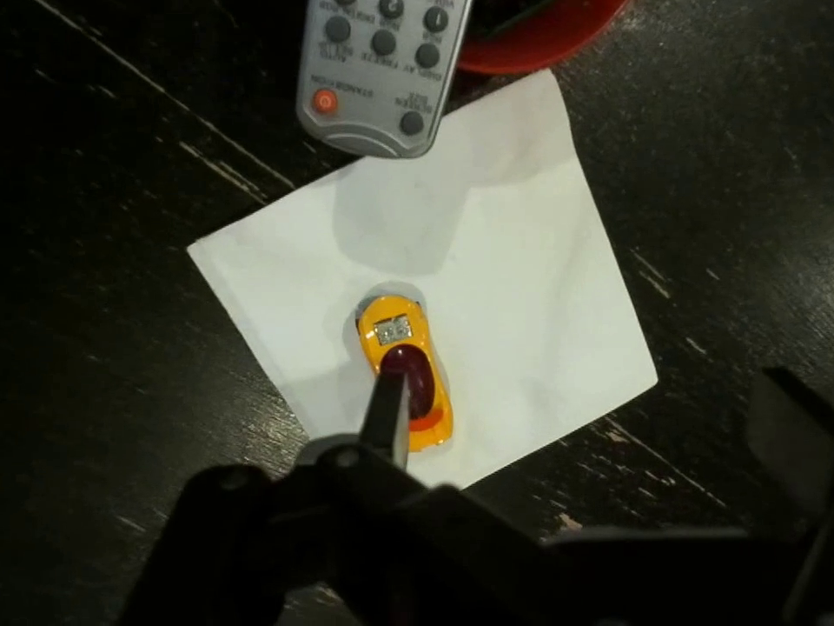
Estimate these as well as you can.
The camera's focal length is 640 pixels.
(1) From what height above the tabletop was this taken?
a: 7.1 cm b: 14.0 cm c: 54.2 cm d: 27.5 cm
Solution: d
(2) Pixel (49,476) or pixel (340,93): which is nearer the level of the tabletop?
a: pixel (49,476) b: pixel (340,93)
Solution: a
